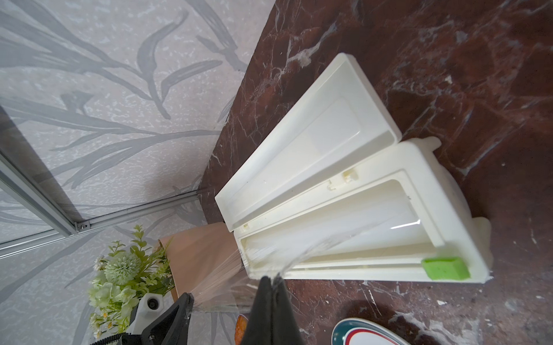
* **the green cutter seen at (x=445, y=268) real width (inches):** 0.6
* **the green cutter seen at (x=445, y=268) z-depth (inches):** 4.9
